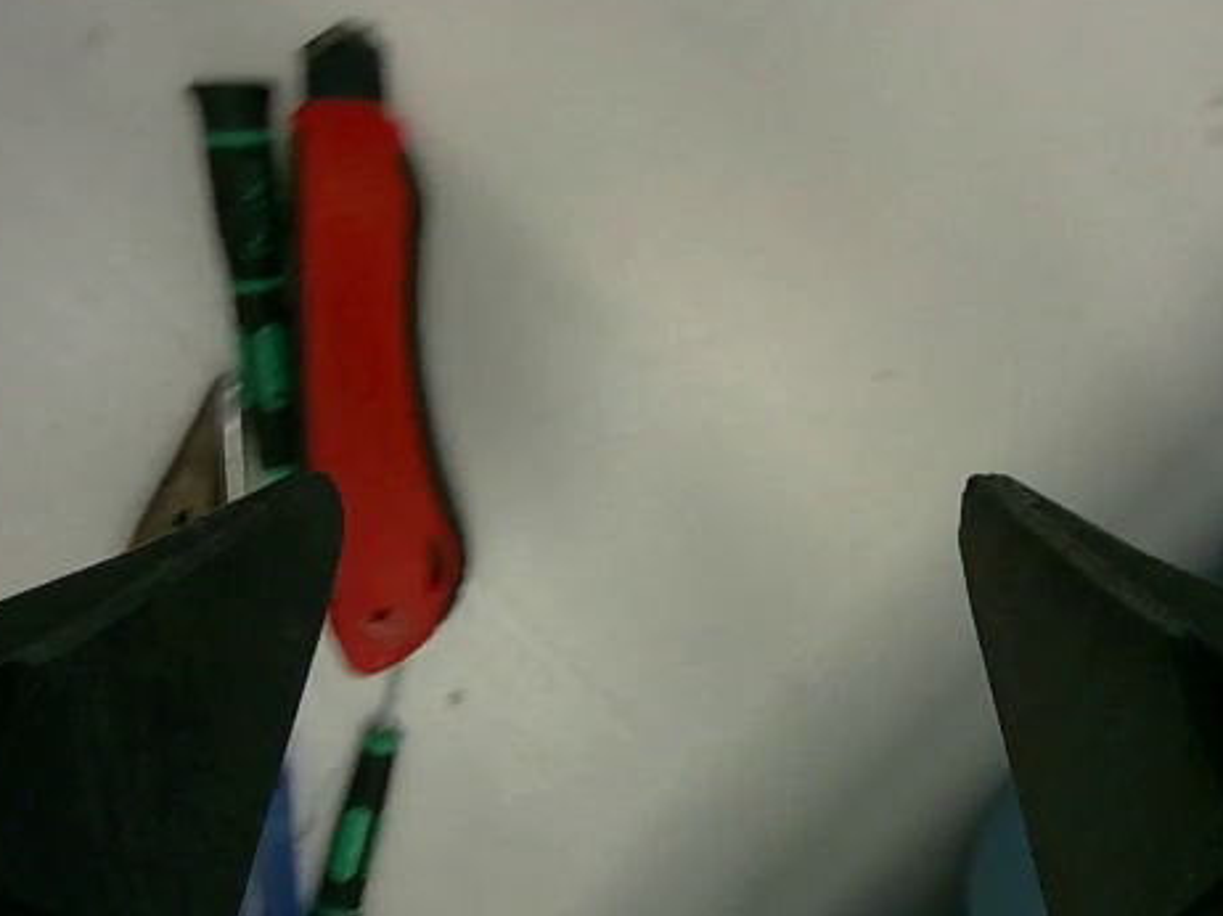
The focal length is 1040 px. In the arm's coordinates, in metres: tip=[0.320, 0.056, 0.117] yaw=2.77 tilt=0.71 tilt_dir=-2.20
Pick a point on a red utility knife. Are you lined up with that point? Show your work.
Red utility knife: at (371, 377)
Spot straight below the gripper: (559, 341)
Offset right in the image ≈ -0.047 m
Offset up in the image ≈ -0.003 m
Image right, in the arm's axes = (cos(yaw), sin(yaw)) = (cos(2.77), sin(2.77)) = (-0.932, 0.363)
Image up, in the arm's axes = (-sin(yaw), cos(yaw)) = (-0.363, -0.932)
Move = offset right × image right + offset up × image up = -0.047 × (-0.932, 0.363) + (-0.003) × (-0.363, -0.932) = (0.045, -0.014) m
Target = tip + move = (0.320, 0.056) + (0.045, -0.014) = (0.365, 0.042) m
Distance to move = √(0.045² + (-0.014)²) = 0.047 m
Lined up (within 0.02 m)? 0.047 ≥ 0.02, so no
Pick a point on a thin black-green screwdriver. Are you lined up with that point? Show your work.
Thin black-green screwdriver: at (247, 260)
Spot straight below the gripper: (559, 341)
Offset right in the image ≈ -0.074 m
Offset up in the image ≈ 0.025 m
Image right, in the arm's axes = (cos(yaw), sin(yaw)) = (cos(2.77), sin(2.77)) = (-0.932, 0.363)
Image up, in the arm's axes = (-sin(yaw), cos(yaw)) = (-0.363, -0.932)
Move = offset right × image right + offset up × image up = -0.074 × (-0.932, 0.363) + 0.025 × (-0.363, -0.932) = (0.060, -0.050) m
Target = tip + move = (0.320, 0.056) + (0.060, -0.050) = (0.380, 0.006) m
Distance to move = √(0.060² + (-0.050)²) = 0.078 m
Lined up (within 0.02 m)? 0.078 ≥ 0.02, so no
